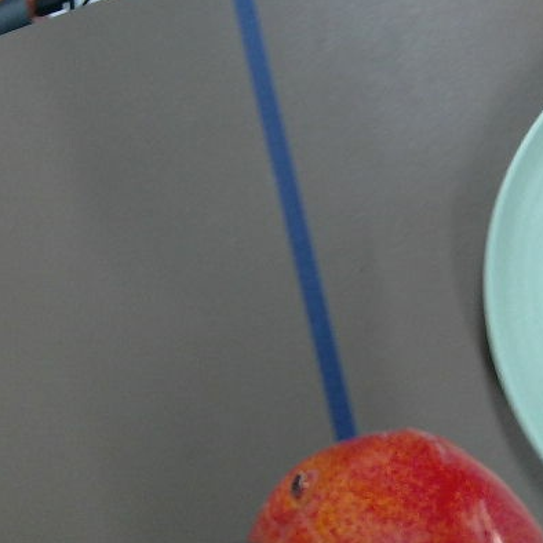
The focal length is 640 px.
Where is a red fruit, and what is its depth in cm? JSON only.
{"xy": [401, 494], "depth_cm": 14.0}
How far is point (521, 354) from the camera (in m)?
0.274
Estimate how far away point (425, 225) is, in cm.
30.1
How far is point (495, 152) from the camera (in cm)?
30.2
